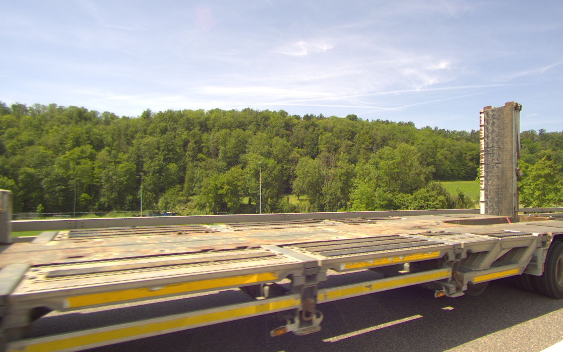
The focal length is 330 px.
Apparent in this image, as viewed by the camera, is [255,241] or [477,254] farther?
[477,254]

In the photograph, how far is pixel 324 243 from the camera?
10.6ft

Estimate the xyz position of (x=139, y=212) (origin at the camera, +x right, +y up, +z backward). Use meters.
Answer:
(-0.83, -0.21, -1.93)

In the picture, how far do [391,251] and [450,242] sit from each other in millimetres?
857

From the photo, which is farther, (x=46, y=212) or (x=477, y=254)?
(x=477, y=254)

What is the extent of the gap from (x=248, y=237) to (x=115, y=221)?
5.56 ft

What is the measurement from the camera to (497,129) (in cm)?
844

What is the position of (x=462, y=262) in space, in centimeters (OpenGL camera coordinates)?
(219, -100, -388)

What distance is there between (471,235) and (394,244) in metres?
1.12

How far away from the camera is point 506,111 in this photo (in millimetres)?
8338

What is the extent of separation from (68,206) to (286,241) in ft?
6.35

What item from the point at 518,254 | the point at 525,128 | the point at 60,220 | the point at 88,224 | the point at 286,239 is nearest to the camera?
the point at 60,220

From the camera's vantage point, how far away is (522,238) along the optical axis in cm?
406

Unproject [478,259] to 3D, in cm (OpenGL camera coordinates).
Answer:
(234, -96, -382)

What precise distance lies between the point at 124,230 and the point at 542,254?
16.9 feet

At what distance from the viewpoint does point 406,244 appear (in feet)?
10.4

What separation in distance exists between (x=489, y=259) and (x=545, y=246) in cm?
151

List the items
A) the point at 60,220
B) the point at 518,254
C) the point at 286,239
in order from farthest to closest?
the point at 518,254, the point at 286,239, the point at 60,220

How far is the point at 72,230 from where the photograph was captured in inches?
77.0

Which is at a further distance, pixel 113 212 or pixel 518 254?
pixel 518 254

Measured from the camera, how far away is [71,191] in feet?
6.49

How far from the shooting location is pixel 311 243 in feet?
10.6

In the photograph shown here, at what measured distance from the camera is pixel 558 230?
4.65m
